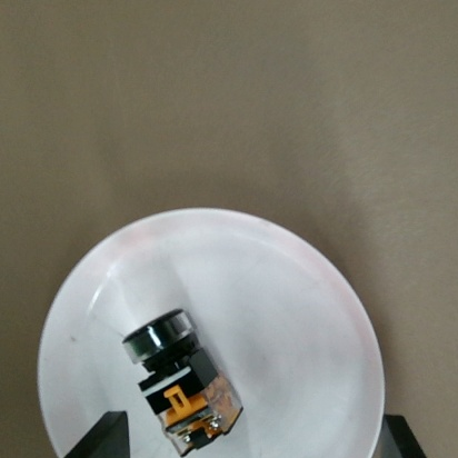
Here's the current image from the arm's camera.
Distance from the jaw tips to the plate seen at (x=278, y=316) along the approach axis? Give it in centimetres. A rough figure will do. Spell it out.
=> seven centimetres
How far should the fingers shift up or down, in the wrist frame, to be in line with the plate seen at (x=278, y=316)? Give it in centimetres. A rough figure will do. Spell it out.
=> three centimetres up
